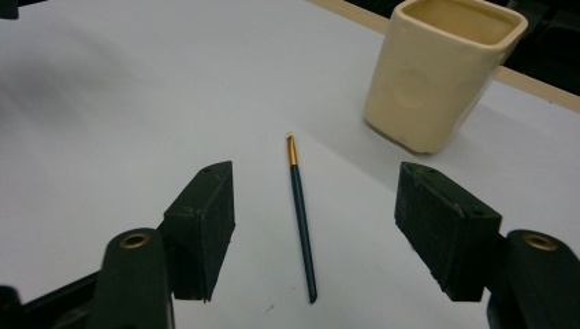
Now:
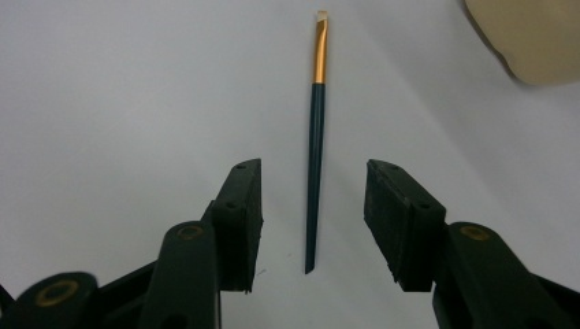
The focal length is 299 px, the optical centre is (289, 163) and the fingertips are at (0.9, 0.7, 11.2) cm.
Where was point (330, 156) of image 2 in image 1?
[312, 209]
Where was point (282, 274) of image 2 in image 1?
[289, 307]
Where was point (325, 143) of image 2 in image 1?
[306, 201]
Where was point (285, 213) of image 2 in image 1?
[283, 252]
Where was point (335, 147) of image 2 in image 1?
[315, 203]
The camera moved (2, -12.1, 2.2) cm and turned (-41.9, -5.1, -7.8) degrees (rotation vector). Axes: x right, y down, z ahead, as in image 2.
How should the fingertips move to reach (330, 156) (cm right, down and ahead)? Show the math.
Same point in image 1: (312, 209)
Lens distortion: small
Corrected for the turn = (312, 209) rotated by (41.9, 5.1, 7.8) degrees = (357, -27)
Parallax in y = -27 - 156 = -183 px
Pixels from centre = -27 - 163 = -190 px
Depth = (focal length * move down - pixels from centre * move ahead) / parallax = (299 * (-12.1) - (-190) * 2.2) / (-183) = (-3617.9 - (-418)) / (-183) = -3199.9 / (-183) = 17.5 cm
Right of the camera = (x - centre x) * depth / focal length = (330 - 289) * 17.5 / 299 = 2.4 cm
Down from the camera = (y - centre y) * depth / focal length = (156 - 163) * 17.5 / 299 = -0.4 cm
Offset = (right, down, depth) - fingertips = (2.4, -0.4, 17.5) - (0.9, 0.7, 11.2) = (1.5, -1.1, 6.3) cm
Would the fingertips close on that exact spot? no
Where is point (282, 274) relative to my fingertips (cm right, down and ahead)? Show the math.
Same point in image 1: (289, 307)
Lens distortion: small
Corrected for the turn = (289, 307) rotated by (41.9, 5.1, 7.8) degrees = (313, 77)
Parallax in y = 77 - 274 = -197 px
Pixels from centre = 77 - 163 = -86 px
Depth = (focal length * move down - pixels from centre * move ahead) / parallax = (299 * (-12.1) - (-86) * 2.2) / (-197) = (-3617.9 - (-189.2)) / (-197) = -3428.7 / (-197) = 17.4 cm
Right of the camera = (x - centre x) * depth / focal length = (282 - 289) * 17.4 / 299 = -0.4 cm
Down from the camera = (y - centre y) * depth / focal length = (274 - 163) * 17.4 / 299 = 6.5 cm
Offset = (right, down, depth) - fingertips = (-0.4, 6.5, 17.4) - (0.9, 0.7, 11.2) = (-1.3, 5.8, 6.2) cm
Would the fingertips close on that exact spot? no
